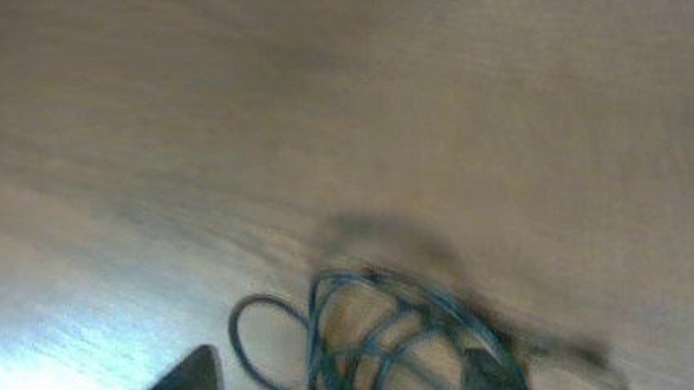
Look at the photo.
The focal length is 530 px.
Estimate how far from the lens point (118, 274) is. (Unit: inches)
Maybe 17.2 in.
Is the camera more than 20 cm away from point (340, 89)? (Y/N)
Y
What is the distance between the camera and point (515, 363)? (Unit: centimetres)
31.9 cm from the camera.
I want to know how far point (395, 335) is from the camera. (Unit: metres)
0.347 m or so.
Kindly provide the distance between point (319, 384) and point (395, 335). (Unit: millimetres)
It's about 64 mm.
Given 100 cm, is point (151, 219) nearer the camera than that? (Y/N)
Y
